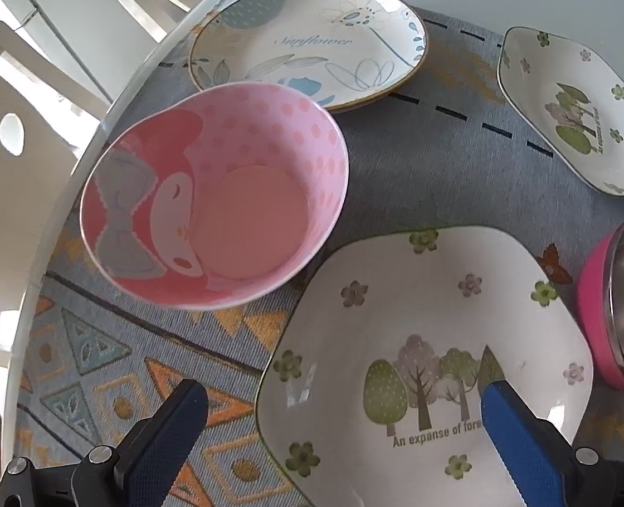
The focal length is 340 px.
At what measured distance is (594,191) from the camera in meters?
0.210

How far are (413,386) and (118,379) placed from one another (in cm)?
20.3

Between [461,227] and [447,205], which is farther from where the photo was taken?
[447,205]

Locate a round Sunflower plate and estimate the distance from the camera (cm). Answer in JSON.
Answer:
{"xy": [309, 43], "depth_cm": 27.6}

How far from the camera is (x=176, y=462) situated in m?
0.079

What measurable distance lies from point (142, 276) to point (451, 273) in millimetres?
178

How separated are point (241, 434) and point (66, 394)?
0.158 m

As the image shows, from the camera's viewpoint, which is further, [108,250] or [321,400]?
[321,400]

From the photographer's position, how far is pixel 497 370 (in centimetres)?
18.3

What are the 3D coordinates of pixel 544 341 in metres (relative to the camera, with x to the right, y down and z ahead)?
(0.144, 0.052, 0.172)

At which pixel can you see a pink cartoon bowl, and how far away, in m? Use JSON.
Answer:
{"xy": [214, 198], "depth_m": 0.231}

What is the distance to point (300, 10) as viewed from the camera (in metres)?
0.294

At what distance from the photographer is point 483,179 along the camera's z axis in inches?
8.70

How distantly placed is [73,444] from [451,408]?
0.289 meters

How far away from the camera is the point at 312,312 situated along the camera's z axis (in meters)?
0.187

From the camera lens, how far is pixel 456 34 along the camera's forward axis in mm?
270

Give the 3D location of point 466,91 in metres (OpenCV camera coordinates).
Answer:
(0.126, -0.141, 0.246)

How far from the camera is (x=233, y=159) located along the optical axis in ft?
0.743
